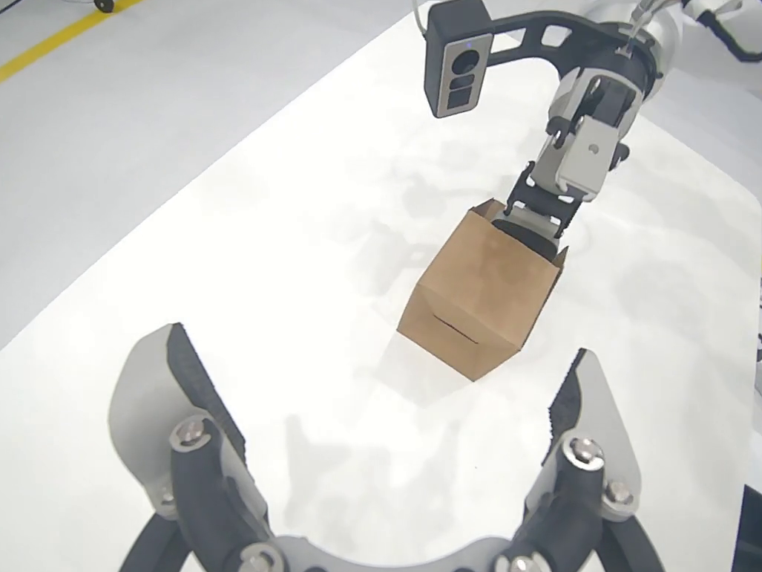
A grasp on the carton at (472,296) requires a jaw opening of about 8.1 centimetres.
